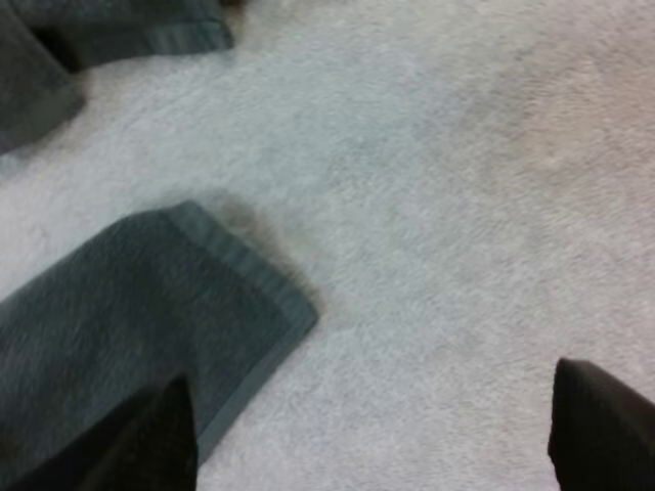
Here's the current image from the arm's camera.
what is distance of the point at (511, 43) to the camera
(Unit: cm) Number only.

24.5

what is distance of the point at (78, 366) to the camera
(Unit: cm) Number only.

32.2

what is distance of the crumpled towel at (93, 35) to the camera
(Unit: cm) Number only.

28.7

what is distance of the point at (41, 250) to the camera
(Unit: cm) Number only.

33.2

what is distance of the point at (544, 348) to the camera
(Unit: cm) Number only.

24.7

what is distance of the point at (7, 264) to the camera
(Unit: cm) Number only.

34.1

The point at (627, 331) — depth in cm? Number only.

23.7

Looking at this photo, what's the depth of the point at (484, 196) in cm? Number only.

25.2

